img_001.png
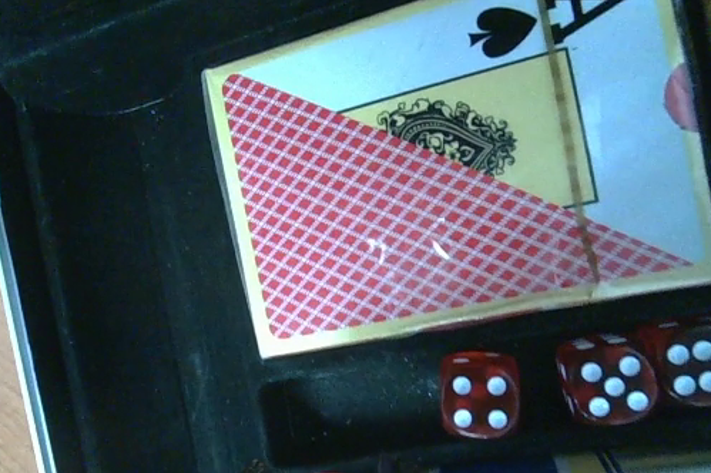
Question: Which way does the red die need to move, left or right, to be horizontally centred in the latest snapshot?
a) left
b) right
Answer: a)

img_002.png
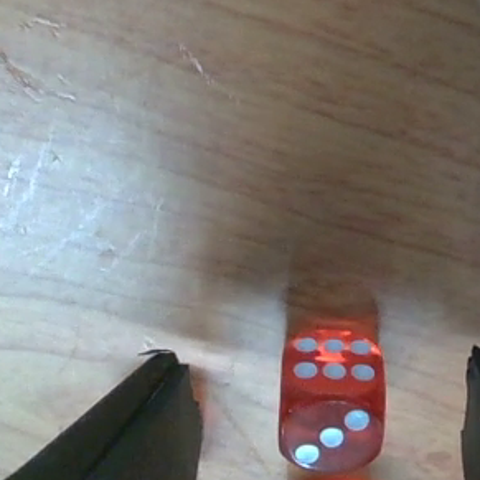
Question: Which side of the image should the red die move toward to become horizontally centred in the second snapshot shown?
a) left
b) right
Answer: a)

